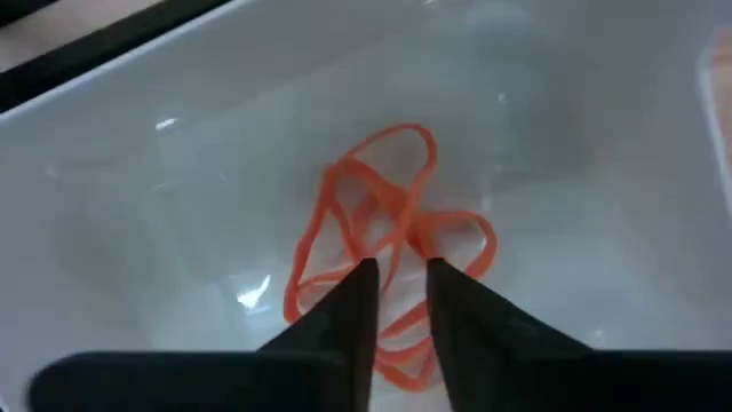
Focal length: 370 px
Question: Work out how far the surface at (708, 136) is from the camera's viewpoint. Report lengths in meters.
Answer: 0.119

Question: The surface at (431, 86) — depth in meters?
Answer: 0.123

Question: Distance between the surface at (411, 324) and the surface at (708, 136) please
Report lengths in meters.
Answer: 0.116

